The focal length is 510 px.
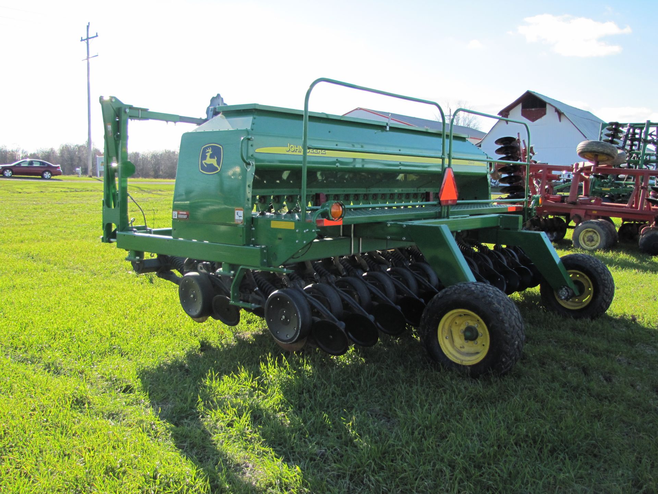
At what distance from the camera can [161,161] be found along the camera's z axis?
121 ft

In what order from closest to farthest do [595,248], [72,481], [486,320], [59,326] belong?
1. [72,481]
2. [486,320]
3. [59,326]
4. [595,248]

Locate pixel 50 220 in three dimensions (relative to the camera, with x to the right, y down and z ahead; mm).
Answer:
(-7274, -702, 13383)

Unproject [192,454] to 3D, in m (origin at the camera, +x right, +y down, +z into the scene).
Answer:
(-0.75, 1.13, 2.81)

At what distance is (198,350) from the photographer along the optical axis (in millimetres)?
4348

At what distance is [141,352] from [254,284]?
44.2 inches

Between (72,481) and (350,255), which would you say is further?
(350,255)

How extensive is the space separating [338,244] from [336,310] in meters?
0.68

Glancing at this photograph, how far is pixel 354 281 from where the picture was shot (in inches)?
165

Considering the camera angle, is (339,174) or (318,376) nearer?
(318,376)

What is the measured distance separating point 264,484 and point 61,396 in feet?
5.54

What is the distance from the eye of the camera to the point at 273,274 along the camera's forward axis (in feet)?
13.7

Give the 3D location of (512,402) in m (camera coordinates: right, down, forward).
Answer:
(1.14, 0.96, 3.18)

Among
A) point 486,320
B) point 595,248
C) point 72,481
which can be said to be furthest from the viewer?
point 595,248

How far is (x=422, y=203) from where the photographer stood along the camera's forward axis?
187 inches

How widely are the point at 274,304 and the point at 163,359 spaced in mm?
1111

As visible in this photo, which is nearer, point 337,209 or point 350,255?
point 337,209

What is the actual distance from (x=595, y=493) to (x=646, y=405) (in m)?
1.11

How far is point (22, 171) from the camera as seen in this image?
109 feet

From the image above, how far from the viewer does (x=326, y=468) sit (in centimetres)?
266

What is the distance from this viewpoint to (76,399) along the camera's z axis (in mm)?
3395

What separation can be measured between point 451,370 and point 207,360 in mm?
1886

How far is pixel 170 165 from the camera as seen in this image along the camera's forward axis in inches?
1348
